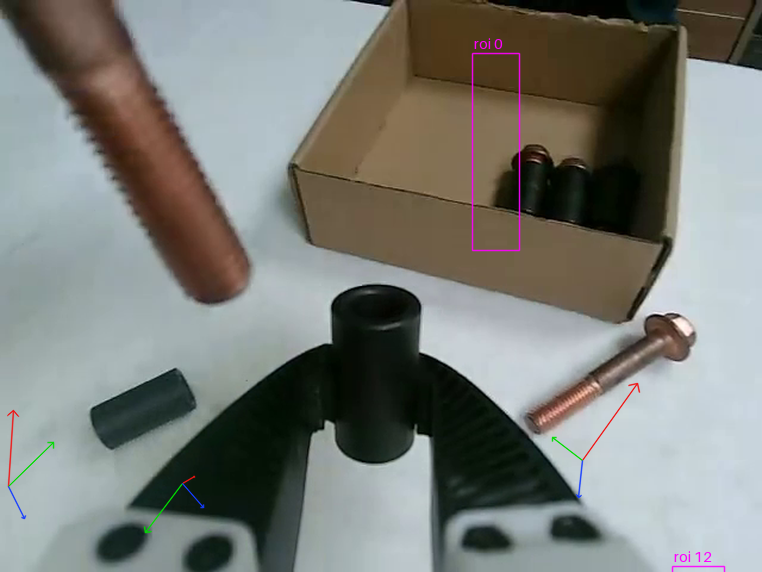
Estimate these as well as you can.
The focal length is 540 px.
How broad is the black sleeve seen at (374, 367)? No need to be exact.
18 millimetres
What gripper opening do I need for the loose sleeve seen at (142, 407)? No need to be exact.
17 millimetres
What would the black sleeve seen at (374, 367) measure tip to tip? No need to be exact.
42 millimetres
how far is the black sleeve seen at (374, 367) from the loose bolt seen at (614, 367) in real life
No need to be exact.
130 millimetres
